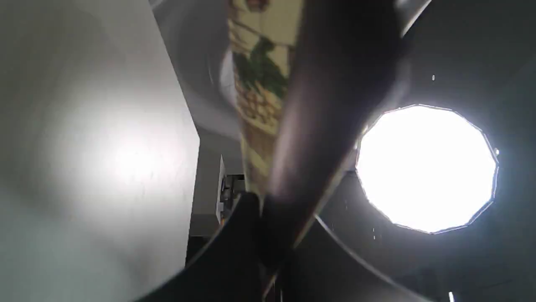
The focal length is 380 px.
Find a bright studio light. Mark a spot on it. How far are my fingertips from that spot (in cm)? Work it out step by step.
Where the fingertips would meet: at (269, 220), depth ≈ 12.2 cm
Bright studio light: at (427, 165), depth ≈ 261.3 cm
Forward = object depth − fingertip depth = 261.3 − 12.2 = 249.1 cm
Right of the fingertips ≈ 112.6 cm
Down from the fingertips ≈ 21.8 cm
Distance = √(forward² + right² + down²) = √(249.1² + 112.6² + 21.8²) = 274.2 cm
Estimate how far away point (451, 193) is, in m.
2.526
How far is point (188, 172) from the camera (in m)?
0.679
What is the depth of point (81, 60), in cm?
29.0
